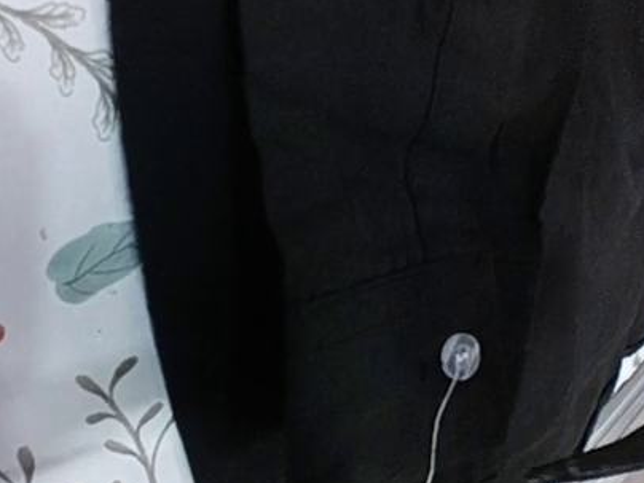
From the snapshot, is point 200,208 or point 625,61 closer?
point 200,208

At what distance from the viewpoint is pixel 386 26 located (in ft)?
0.361

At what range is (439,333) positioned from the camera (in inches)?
5.71

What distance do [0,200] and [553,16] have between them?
6.49 inches

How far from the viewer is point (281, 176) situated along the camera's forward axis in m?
0.104

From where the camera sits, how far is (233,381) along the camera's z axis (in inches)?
4.61

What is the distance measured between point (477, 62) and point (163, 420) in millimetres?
115

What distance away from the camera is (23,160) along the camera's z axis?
0.273 ft

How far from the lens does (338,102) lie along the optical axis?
10.9cm

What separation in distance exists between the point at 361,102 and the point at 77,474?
0.332ft

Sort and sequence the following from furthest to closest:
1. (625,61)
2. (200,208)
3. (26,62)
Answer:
1. (625,61)
2. (200,208)
3. (26,62)

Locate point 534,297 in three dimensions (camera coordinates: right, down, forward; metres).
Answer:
(0.073, 0.019, 0.176)

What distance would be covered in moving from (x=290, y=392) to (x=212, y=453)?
25 mm

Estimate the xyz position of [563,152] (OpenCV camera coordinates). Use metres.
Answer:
(0.083, -0.030, 0.172)

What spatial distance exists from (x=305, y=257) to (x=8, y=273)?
0.191ft

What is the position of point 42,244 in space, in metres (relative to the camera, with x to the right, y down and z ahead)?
(-0.050, 0.001, 0.089)

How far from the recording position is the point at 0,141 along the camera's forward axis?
8.0cm

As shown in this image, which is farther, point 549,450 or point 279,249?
point 549,450

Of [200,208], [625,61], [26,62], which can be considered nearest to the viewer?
[26,62]

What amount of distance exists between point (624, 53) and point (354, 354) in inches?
7.47

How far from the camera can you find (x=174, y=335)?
0.355ft

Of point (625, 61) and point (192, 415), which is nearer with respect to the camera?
point (192, 415)

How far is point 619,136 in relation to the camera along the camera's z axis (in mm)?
213
